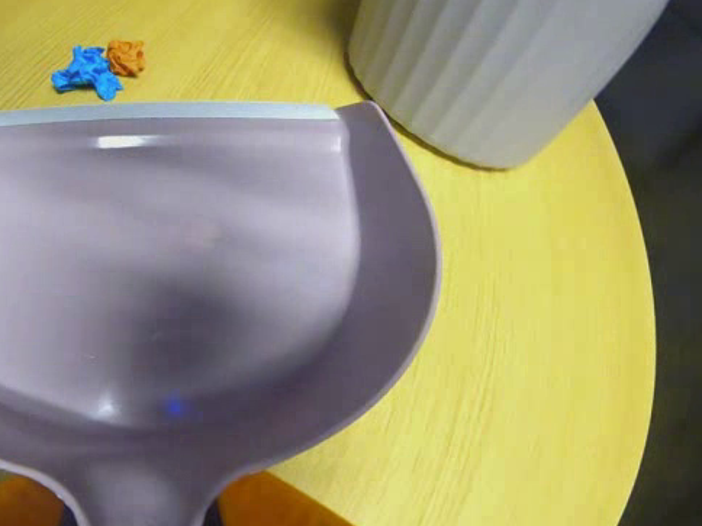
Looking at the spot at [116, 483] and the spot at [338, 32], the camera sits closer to the spot at [116, 483].
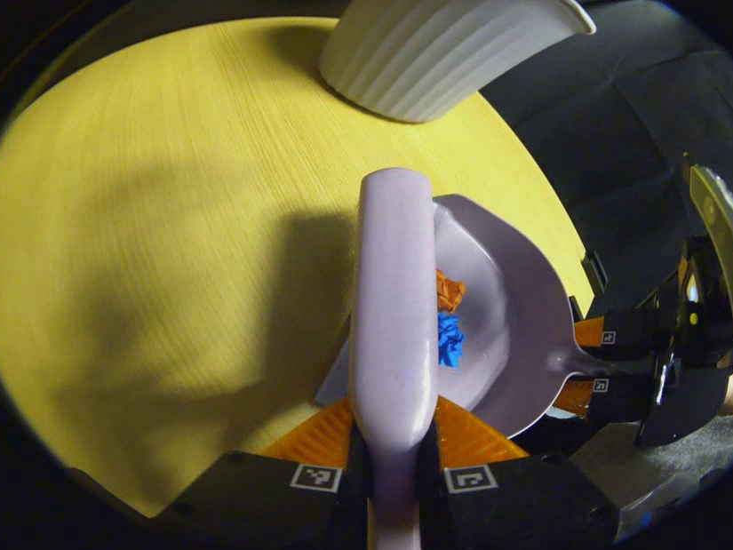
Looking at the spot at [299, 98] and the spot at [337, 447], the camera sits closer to the spot at [337, 447].
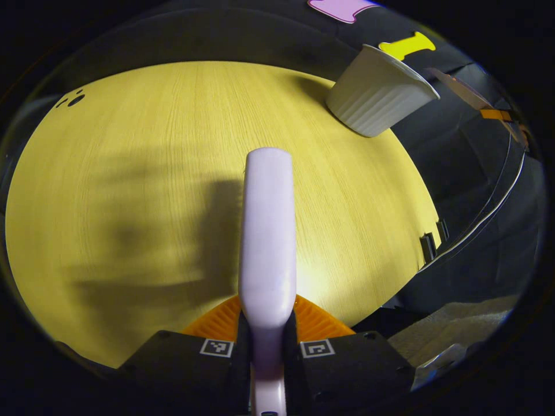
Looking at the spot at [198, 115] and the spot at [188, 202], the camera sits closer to the spot at [188, 202].
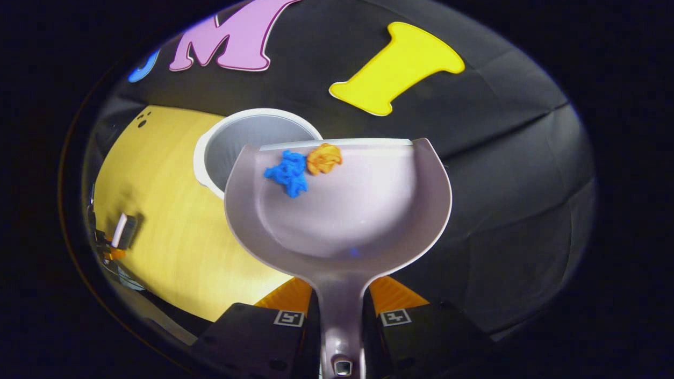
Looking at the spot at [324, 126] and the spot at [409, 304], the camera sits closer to the spot at [409, 304].
